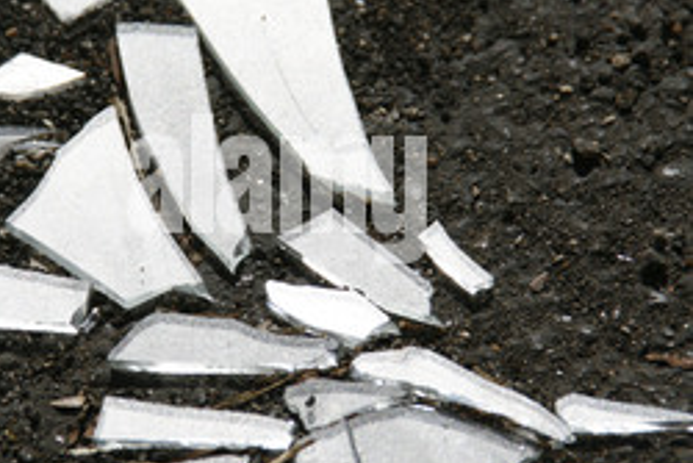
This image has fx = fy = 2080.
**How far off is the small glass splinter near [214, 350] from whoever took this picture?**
58.3 cm.

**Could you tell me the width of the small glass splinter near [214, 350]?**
1.6 cm.

